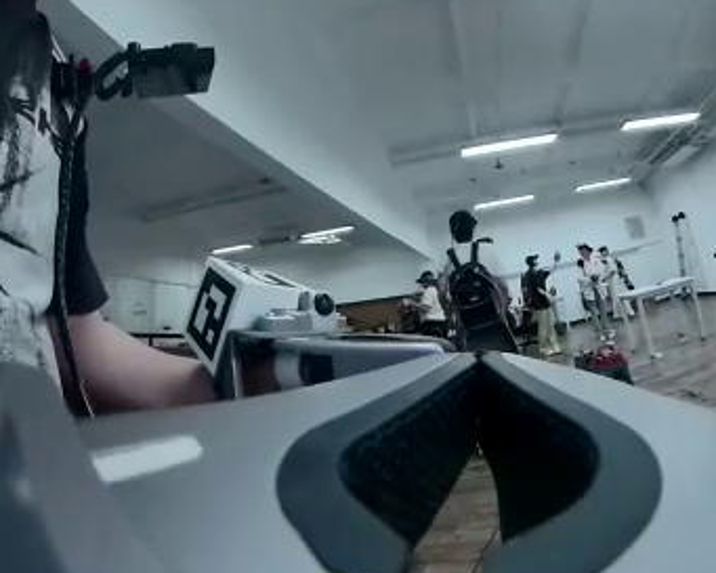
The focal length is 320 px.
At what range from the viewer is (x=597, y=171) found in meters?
4.645

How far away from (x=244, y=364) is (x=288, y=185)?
8.857ft

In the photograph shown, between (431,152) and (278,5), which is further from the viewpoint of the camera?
(431,152)

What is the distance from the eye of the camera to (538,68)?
2.758 m

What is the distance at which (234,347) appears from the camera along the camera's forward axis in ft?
0.703

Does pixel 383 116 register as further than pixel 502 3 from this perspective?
Yes

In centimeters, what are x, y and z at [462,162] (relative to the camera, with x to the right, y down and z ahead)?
(169.5, -208.1, 496.0)

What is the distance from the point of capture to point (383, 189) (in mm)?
4432

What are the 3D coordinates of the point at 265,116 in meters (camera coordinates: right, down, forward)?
(-0.703, -1.116, 2.116)

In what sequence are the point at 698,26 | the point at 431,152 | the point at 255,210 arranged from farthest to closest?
the point at 255,210, the point at 431,152, the point at 698,26

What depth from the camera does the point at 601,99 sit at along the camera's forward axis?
307.5 centimetres

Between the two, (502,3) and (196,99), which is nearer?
(196,99)

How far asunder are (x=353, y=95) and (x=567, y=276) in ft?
15.741

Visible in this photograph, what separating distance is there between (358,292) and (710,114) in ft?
22.811

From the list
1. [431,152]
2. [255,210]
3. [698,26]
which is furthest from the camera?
[255,210]

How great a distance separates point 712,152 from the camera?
104.34 inches

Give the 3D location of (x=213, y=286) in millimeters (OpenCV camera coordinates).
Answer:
(-102, 3, 240)

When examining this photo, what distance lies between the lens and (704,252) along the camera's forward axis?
345.0 cm

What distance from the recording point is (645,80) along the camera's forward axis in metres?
2.499

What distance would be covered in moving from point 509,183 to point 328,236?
369.8 centimetres

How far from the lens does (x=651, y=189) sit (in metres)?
4.448

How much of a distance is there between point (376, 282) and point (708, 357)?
533.1 centimetres

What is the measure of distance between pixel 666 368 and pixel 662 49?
3.826 m
